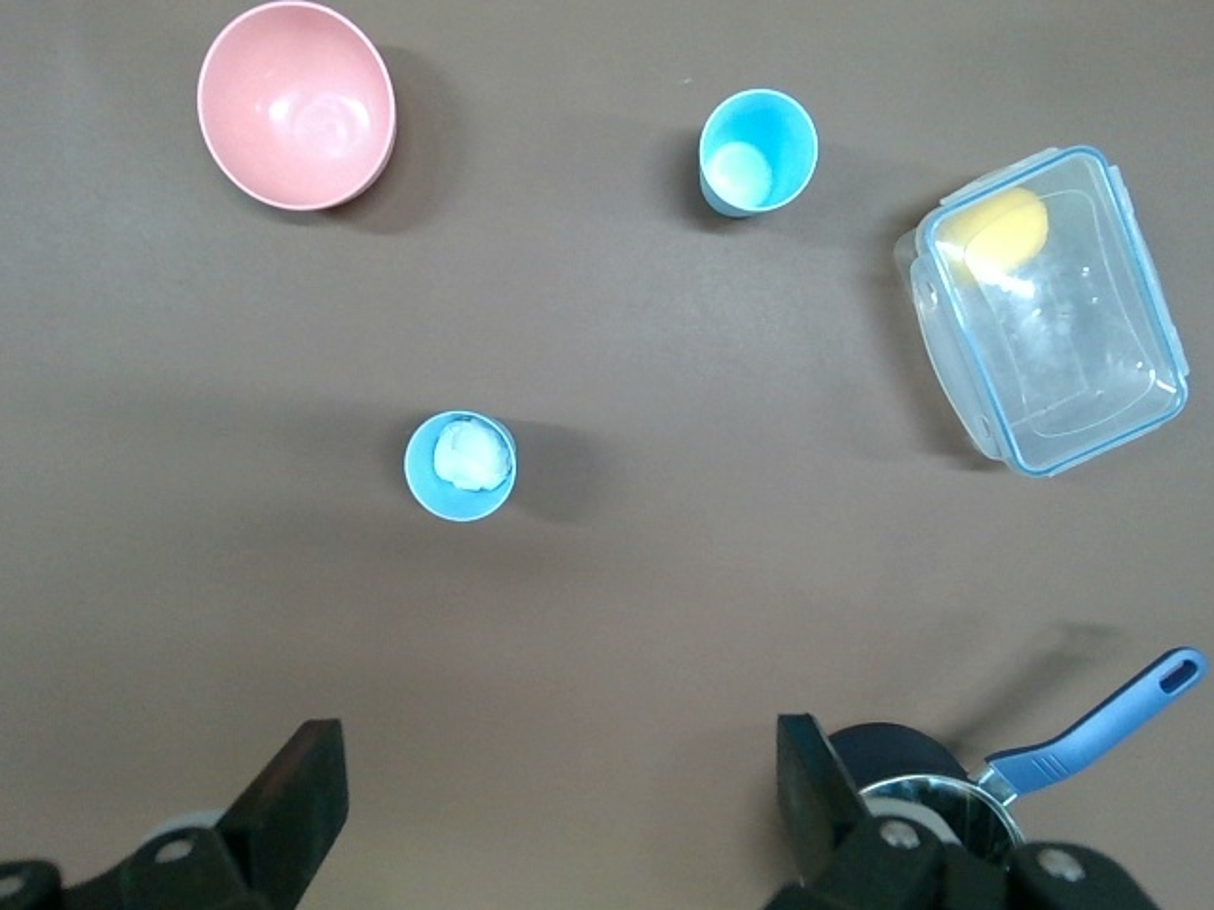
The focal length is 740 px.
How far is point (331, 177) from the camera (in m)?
0.541
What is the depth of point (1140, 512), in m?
0.590
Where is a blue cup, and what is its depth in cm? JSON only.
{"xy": [761, 137], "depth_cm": 52.2}
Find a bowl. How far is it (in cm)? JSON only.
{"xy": [296, 105], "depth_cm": 53.2}
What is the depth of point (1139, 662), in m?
0.609
